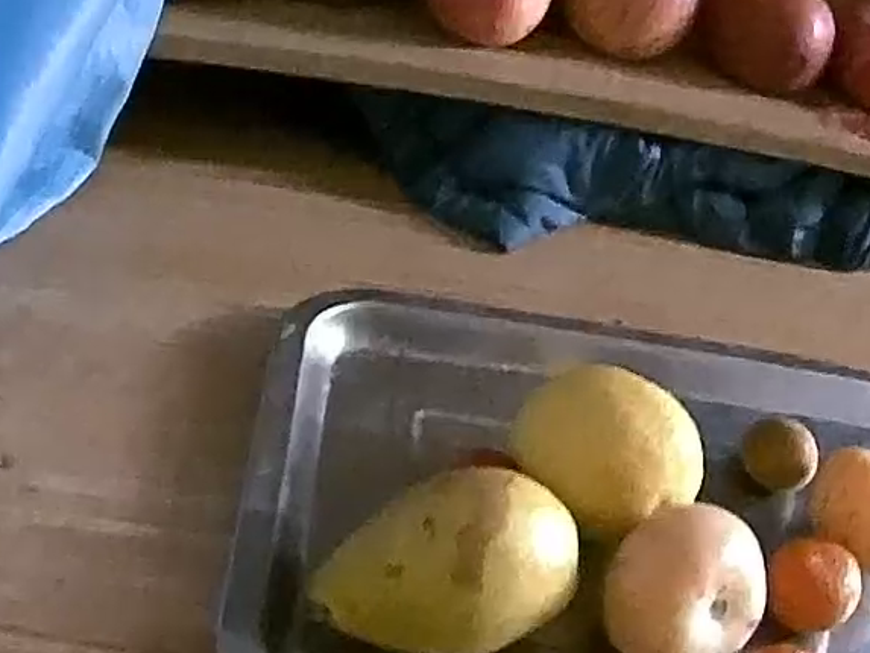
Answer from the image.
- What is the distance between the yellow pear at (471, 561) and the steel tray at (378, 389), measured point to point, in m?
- Roughly 0.129 m in a straight line.
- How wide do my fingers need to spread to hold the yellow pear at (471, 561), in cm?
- 4.9 cm, roughly.
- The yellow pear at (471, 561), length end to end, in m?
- It's 0.069 m long.
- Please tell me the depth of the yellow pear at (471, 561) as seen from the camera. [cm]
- The depth is 29.1 cm.
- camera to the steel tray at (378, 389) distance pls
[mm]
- Its depth is about 410 mm.
